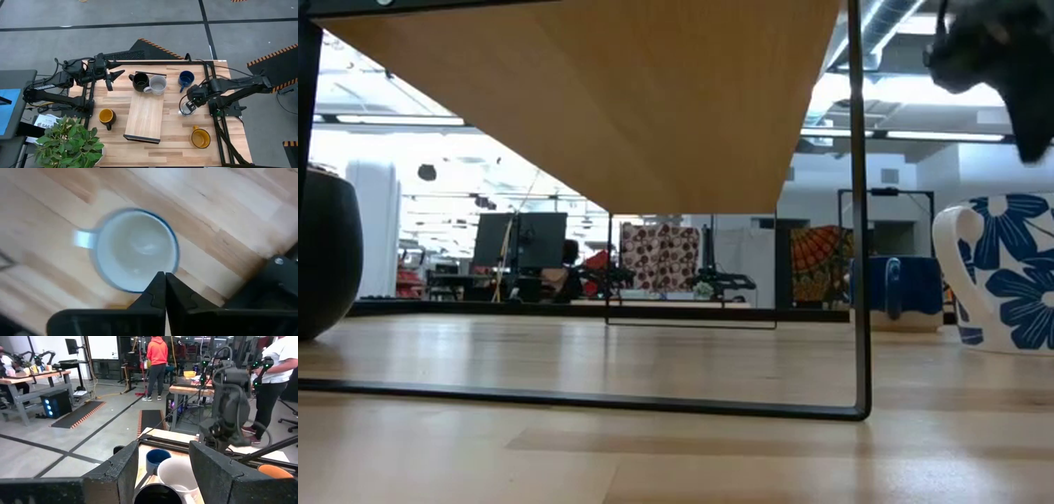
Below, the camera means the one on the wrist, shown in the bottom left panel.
Project the fingertip-to-black mug at (158, 496) vector onto the approach axis: how long is it, in inches? -> 4.9 inches.
To line the tool tip up with the black mug at (158, 496), do you move up or down in the image? -> Down.
